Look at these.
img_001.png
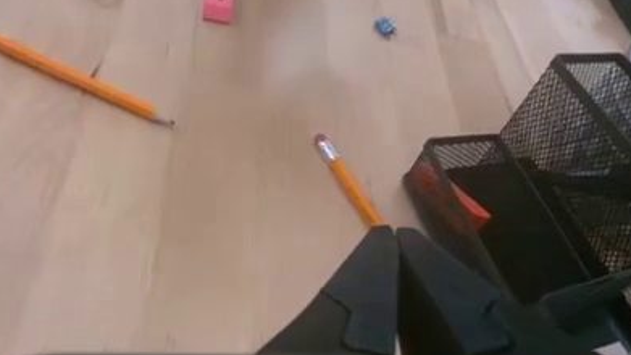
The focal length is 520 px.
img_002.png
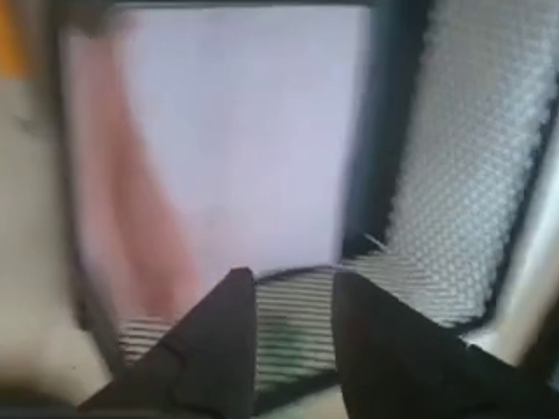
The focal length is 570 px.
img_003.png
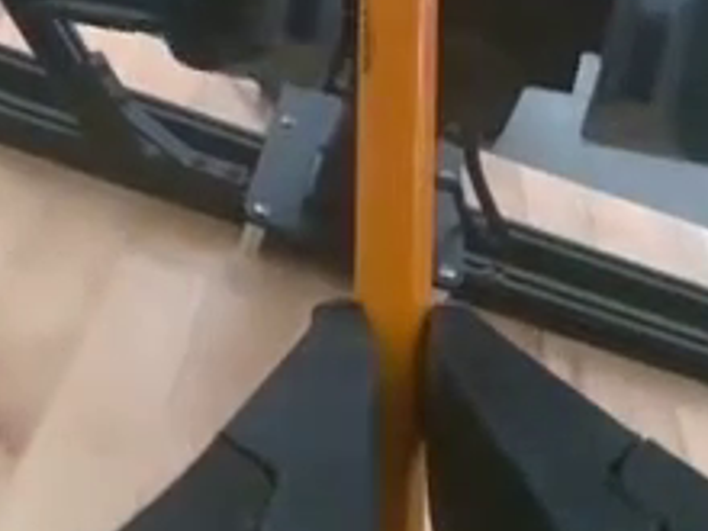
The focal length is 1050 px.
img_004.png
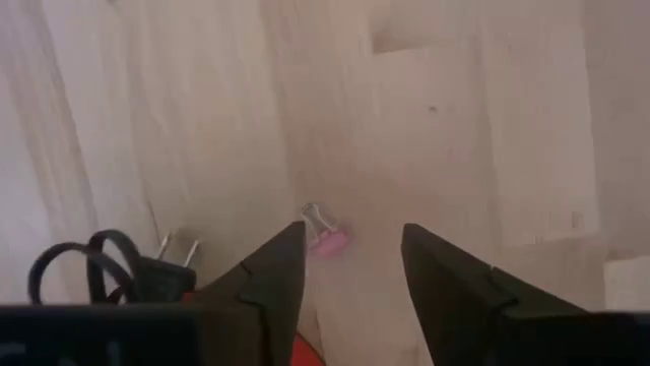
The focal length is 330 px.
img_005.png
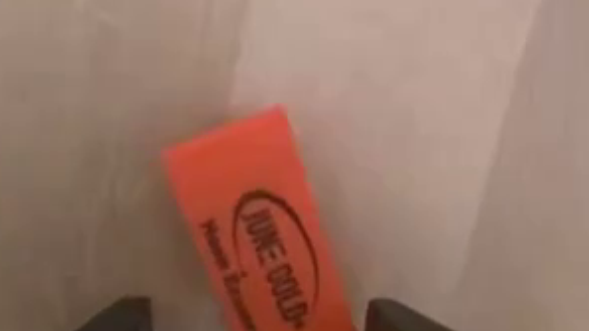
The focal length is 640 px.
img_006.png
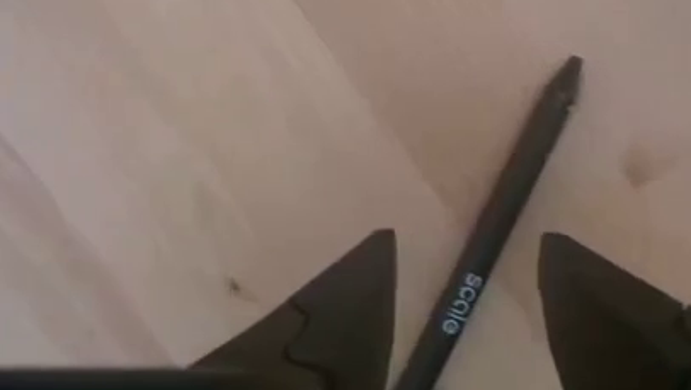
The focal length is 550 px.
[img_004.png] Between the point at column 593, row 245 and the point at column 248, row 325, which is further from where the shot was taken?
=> The point at column 593, row 245.
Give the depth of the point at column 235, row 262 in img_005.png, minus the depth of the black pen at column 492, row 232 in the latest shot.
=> -5.6 centimetres.
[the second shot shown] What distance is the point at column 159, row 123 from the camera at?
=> Approximately 13.6 centimetres.
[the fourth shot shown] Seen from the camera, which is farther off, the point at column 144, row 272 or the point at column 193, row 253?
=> The point at column 193, row 253.
